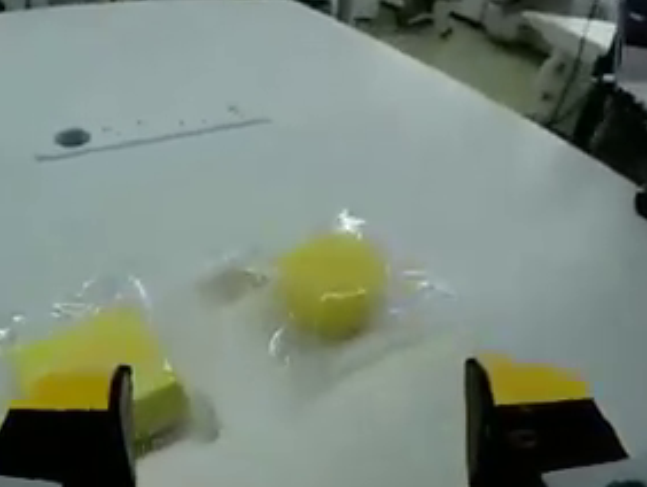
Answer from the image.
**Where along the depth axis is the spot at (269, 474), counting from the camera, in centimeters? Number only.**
26.5

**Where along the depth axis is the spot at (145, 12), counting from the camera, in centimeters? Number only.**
88.2

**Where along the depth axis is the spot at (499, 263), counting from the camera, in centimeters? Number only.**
45.9

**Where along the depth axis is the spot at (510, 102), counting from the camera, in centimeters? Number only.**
318.4

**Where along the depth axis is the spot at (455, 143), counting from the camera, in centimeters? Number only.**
65.2

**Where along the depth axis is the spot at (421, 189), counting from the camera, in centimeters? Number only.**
53.9

